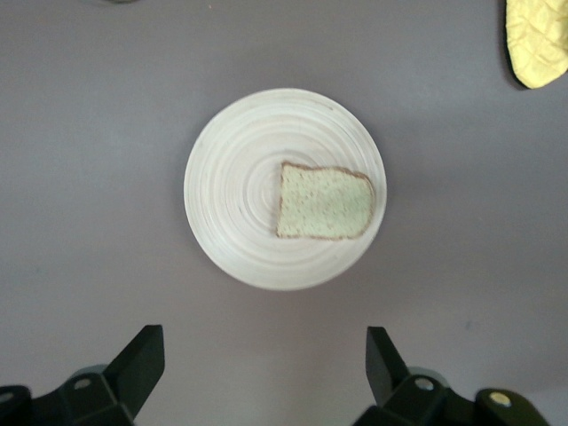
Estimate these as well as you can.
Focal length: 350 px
Question: Left of the end effector or right of it, where's the plate at pixel <232, 204>?
(A) right (B) left
Answer: B

Question: In the gripper frame, how far must I translate up or down so I'm aligned with the plate at pixel <232, 204>?
(A) down 5 cm (B) up 5 cm
Answer: B

Question: Given the gripper's current pointing direction, how far ahead of the fingertips is the plate at pixel <232, 204>?
(A) 59 cm (B) 91 cm (C) 38 cm
Answer: C

